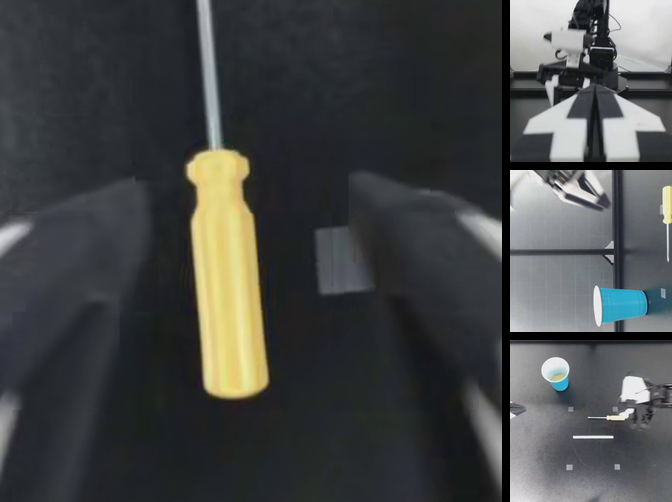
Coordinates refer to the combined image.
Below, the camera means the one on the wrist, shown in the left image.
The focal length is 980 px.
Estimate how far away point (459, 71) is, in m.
0.290
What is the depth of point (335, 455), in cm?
27.8
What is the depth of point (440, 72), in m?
0.290
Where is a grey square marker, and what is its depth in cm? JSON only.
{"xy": [339, 260], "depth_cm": 28.3}
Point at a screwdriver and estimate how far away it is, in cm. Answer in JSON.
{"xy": [220, 166], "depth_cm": 27.3}
